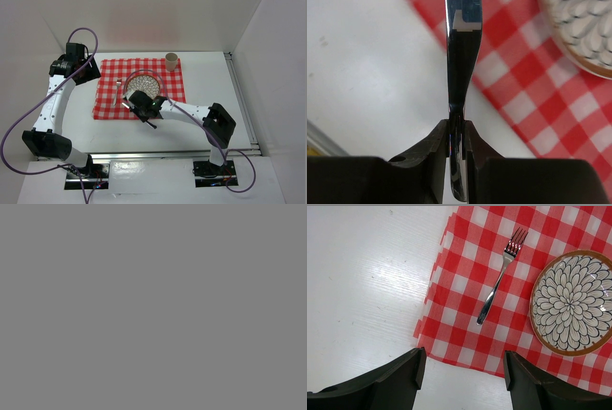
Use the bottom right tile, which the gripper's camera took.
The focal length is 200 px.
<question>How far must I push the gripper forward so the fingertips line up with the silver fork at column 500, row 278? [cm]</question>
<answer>Approx. 24.2cm.</answer>
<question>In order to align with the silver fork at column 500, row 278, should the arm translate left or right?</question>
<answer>Right.</answer>
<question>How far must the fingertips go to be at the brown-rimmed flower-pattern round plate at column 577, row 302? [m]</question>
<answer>Approx. 0.360m.</answer>
